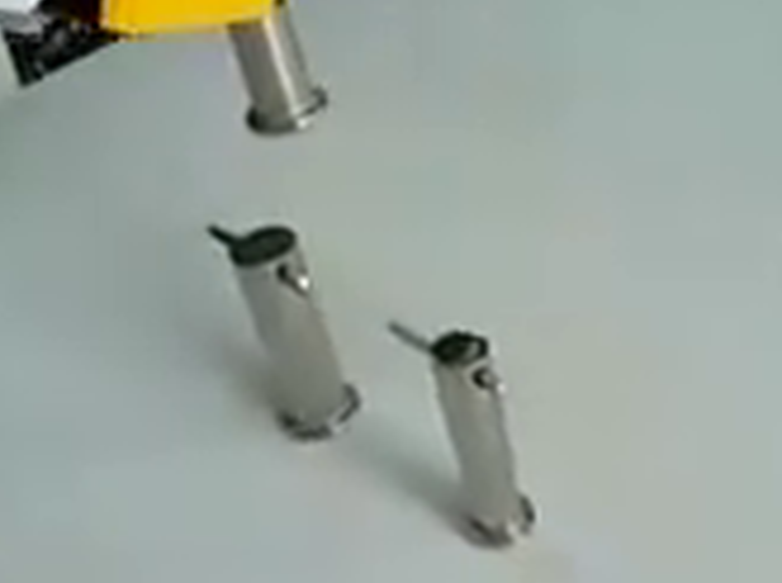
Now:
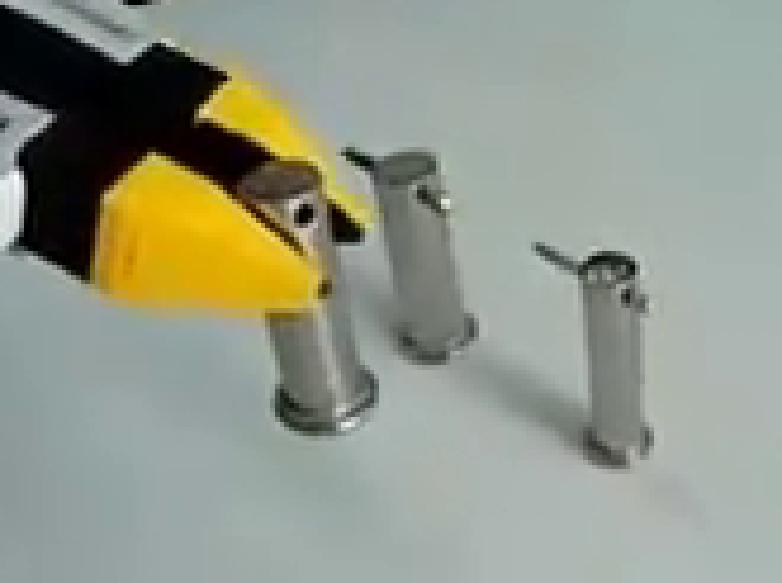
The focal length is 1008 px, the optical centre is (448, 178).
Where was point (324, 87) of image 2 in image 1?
[217, 154]
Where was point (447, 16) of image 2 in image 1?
[351, 68]
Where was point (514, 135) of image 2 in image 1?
[409, 192]
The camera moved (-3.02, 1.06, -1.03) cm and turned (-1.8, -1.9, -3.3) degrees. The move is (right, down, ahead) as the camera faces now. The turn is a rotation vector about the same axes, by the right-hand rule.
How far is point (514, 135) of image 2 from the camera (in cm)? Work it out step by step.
Match in image 1: (409, 192)
Lens distortion: small
Without the rotation = (409, 192) rotated by (1.8, 1.9, 3.3) degrees = (443, 159)
Shift in x = 443 - 514 = -71 px
Pixels from centre = 443 - 448 = -5 px
Depth = (focal length × move right - pixels from centre × move ahead) / shift = (1008 × (-3.02) - (-5) × (-1.03)) / (-71) = (-3044.16 - 5.15) / (-71) = -3049.31 / (-71) = 42.9 cm
